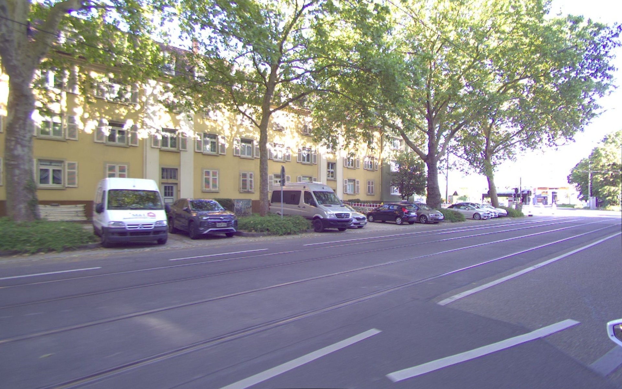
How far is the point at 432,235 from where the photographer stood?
13.1 metres

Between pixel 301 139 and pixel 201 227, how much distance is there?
70.3ft

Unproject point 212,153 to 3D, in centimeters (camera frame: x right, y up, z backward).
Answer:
(-845, 348, -2663)

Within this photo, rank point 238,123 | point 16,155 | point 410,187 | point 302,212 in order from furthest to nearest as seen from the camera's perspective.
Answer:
point 410,187 → point 238,123 → point 302,212 → point 16,155

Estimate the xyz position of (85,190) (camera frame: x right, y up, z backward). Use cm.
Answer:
(-1504, 38, -2103)

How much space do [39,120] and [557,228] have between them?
3052cm

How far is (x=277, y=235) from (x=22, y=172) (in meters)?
8.92

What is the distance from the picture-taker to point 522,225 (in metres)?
18.1

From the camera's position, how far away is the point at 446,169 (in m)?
47.5

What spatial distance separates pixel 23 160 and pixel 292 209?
1134 centimetres

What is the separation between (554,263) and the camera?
25.3 ft

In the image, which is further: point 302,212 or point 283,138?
point 283,138

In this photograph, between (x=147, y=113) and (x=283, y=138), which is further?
(x=283, y=138)

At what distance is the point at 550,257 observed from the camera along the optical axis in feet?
27.7

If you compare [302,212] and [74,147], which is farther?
[74,147]

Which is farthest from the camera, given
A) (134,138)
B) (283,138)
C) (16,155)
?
(283,138)

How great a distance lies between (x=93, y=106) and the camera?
70.0 feet

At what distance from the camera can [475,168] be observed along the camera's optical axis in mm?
36233

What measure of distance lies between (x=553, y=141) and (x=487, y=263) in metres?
31.9

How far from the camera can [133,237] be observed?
34.3ft

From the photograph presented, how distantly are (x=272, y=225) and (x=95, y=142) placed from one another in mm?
15123

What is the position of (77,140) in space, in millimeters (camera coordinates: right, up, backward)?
(-15338, 3493, -20754)

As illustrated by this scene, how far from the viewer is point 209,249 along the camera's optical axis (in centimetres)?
960
